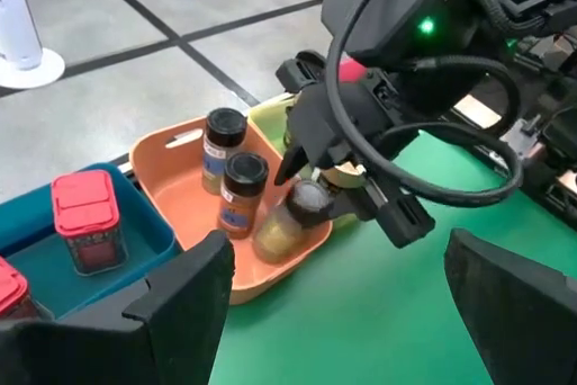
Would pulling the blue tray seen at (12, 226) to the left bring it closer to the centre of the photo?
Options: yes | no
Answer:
no
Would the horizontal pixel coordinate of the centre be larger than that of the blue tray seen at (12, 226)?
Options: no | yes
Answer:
yes
